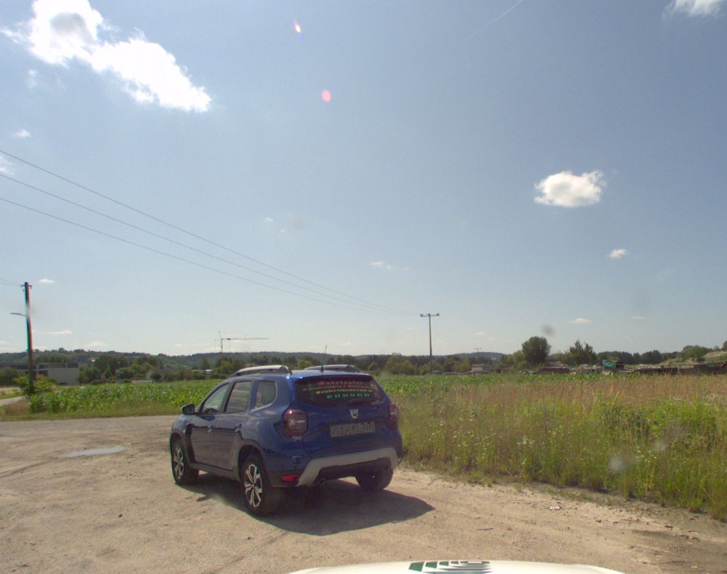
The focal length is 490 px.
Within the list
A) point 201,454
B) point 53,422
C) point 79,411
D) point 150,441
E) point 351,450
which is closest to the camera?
point 351,450

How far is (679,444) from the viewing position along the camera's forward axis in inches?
225

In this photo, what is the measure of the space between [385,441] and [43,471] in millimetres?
6956

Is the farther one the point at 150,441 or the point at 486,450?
the point at 150,441

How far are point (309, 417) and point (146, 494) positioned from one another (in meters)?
3.14

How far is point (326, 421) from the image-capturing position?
5.33 meters

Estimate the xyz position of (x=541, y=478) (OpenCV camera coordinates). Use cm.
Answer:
(250, 264, 632)

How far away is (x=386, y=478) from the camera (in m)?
5.95

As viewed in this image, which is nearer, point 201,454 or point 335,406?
point 335,406

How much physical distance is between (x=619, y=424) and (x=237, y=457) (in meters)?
6.07

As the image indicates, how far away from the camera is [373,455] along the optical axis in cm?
553

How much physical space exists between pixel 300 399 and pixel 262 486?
97cm

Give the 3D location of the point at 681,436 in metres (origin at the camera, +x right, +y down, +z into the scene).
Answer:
(4.36, 1.97, 5.95)

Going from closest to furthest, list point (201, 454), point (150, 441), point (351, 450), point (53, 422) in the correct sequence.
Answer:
point (351, 450) → point (201, 454) → point (150, 441) → point (53, 422)

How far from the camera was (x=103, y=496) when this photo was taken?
7.10 meters

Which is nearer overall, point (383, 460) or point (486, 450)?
point (383, 460)

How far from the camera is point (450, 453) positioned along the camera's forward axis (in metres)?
8.06

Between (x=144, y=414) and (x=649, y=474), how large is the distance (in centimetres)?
1964

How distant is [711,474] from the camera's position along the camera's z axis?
4710 mm

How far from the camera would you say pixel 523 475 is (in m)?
6.27

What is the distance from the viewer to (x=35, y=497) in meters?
7.15

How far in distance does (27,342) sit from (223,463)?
125 ft

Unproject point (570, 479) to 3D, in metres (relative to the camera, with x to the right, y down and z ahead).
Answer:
(2.80, 2.55, 6.03)
